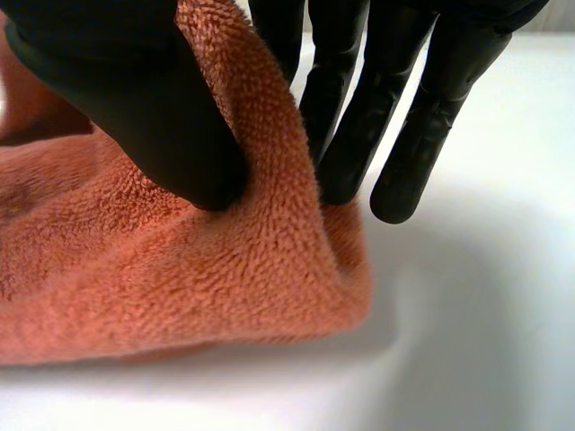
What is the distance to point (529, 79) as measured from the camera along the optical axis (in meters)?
0.35

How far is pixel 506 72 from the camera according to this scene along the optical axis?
377 millimetres

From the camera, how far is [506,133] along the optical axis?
24.8 cm

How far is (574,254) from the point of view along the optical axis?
0.485ft

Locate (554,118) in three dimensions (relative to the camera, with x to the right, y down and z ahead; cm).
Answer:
(20.2, -7.1, 26.2)

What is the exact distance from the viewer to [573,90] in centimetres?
30.9

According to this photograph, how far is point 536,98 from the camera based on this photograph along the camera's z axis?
0.985 ft

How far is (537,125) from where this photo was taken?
0.834 ft

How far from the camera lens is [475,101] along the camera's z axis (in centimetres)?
31.0

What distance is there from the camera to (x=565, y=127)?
0.806 feet
